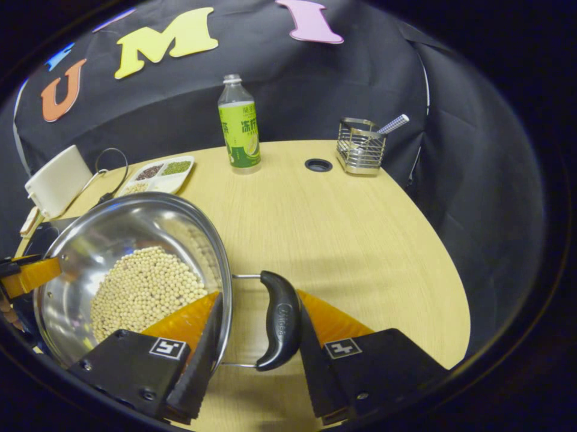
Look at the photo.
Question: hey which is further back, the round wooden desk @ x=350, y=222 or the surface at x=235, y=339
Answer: the round wooden desk @ x=350, y=222

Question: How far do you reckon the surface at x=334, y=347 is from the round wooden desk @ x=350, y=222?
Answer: about 0.213 meters

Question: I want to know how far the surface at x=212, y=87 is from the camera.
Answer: about 0.419 meters

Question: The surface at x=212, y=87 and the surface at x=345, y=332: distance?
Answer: about 0.656 meters

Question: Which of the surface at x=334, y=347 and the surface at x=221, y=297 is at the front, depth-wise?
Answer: the surface at x=334, y=347

